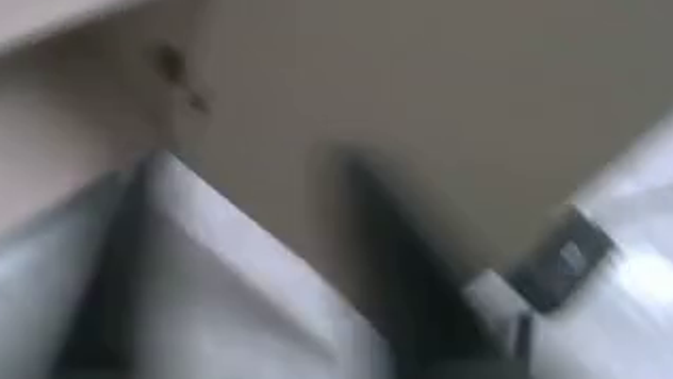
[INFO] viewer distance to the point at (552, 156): 64 centimetres.
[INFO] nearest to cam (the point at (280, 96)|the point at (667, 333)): The point at (280, 96).
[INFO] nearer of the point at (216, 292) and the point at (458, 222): The point at (458, 222).
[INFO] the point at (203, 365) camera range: 87 centimetres.
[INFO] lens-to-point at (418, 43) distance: 64 centimetres.
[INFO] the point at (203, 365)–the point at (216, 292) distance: 11 centimetres.
